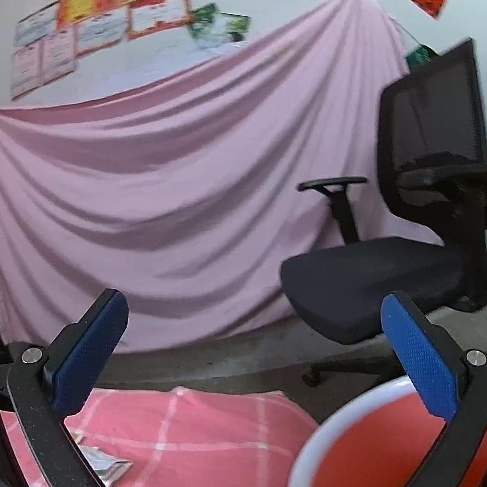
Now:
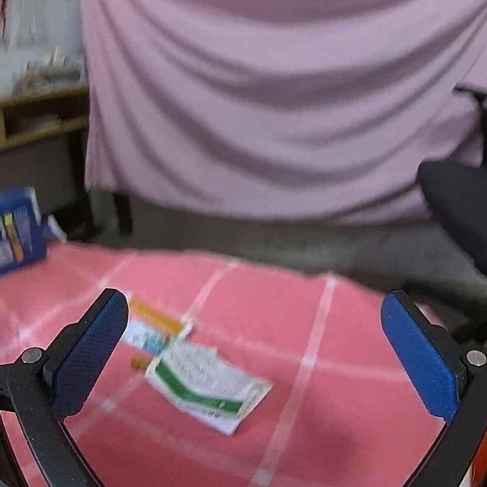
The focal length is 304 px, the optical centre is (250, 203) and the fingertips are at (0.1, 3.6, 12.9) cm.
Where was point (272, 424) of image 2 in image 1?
[132, 484]
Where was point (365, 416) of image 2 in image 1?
[199, 475]
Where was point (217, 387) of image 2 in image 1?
[99, 467]
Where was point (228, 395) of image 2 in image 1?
[101, 469]
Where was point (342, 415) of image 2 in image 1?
[184, 477]
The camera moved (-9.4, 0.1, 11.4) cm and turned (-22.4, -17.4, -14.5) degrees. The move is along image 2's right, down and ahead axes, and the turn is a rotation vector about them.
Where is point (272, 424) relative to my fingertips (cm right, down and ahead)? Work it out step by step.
In image 1: (132, 484)
Lens distortion: too large to triangulate
Depth by eye: about 14.3 cm
Right of the camera: about 1.3 cm
Down from the camera: about 13.0 cm
Offset = (right, down, depth) - fingertips = (1.3, 13.0, 14.3) - (0.1, 3.6, 12.9) = (1.2, 9.4, 1.4) cm
Between the fingers? no
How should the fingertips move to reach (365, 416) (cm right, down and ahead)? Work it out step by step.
In image 1: (199, 475)
Lens distortion: too large to triangulate
Depth by eye: about 14.3 cm
Right of the camera: about 7.1 cm
Down from the camera: about 13.2 cm
Offset = (right, down, depth) - fingertips = (7.1, 13.2, 14.3) - (0.1, 3.6, 12.9) = (7.0, 9.6, 1.4) cm
Between the fingers? no
